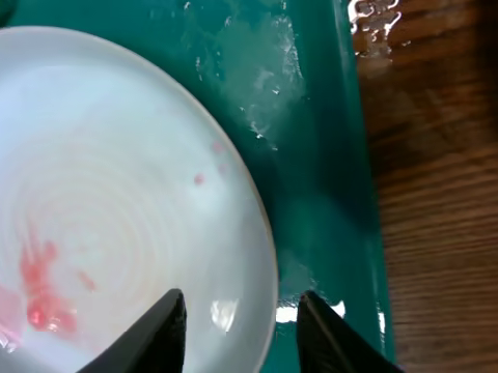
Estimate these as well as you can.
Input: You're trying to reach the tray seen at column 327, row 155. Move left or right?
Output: right
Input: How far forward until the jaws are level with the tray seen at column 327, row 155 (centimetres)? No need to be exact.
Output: 5
